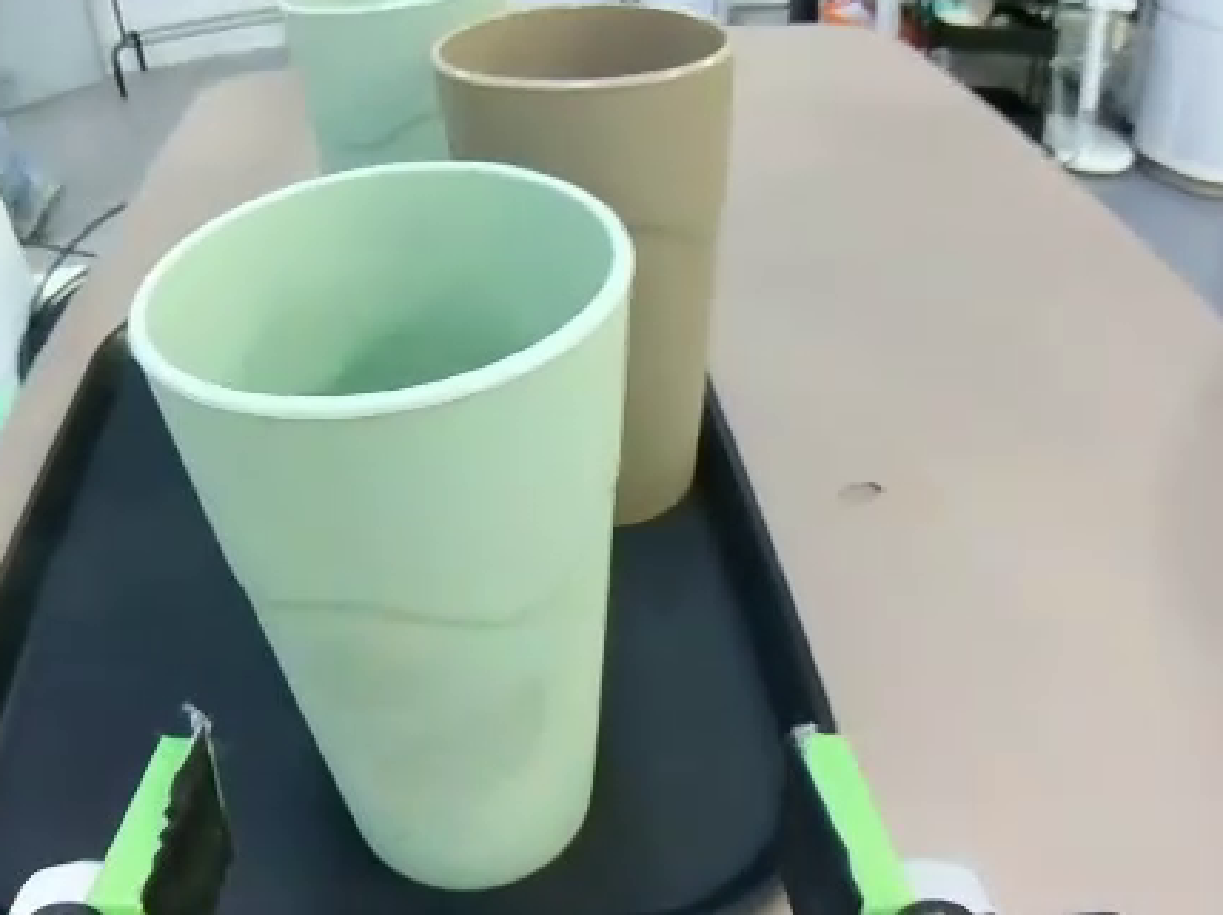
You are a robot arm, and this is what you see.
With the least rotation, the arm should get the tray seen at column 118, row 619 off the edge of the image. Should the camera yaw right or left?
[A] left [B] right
B
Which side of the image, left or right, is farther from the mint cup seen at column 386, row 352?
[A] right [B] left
A
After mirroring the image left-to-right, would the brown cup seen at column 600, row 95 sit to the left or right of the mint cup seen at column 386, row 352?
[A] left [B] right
A
